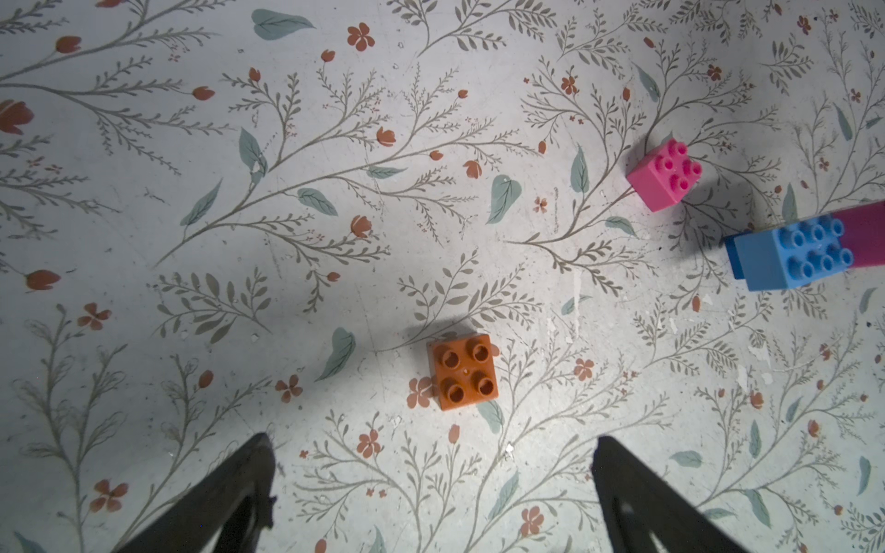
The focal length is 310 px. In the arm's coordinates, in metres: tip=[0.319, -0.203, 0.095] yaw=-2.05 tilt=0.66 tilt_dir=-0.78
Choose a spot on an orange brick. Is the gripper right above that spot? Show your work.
Orange brick: pixel (463, 371)
Going straight down, the gripper lands at: (411, 398)
Gap right in the picture ≈ 0.025 m
Gap up in the picture ≈ 0.015 m
Picture right, in the arm's axes = (cos(yaw), sin(yaw)) = (cos(-2.05), sin(-2.05)) = (-0.461, -0.887)
Picture up, in the arm's axes = (-sin(yaw), cos(yaw)) = (0.887, -0.461)
Move = gap right · picture right + gap up · picture up = 0.025 · (-0.461, -0.887) + 0.015 · (0.887, -0.461) = (0.002, -0.029) m
Target = tip + move = (0.319, -0.203) + (0.002, -0.029) = (0.321, -0.232) m
Distance to move = √(0.002² + (-0.029)²) = 0.029 m
Lined up (within 0.02 m)? 0.029 ≥ 0.02, so no
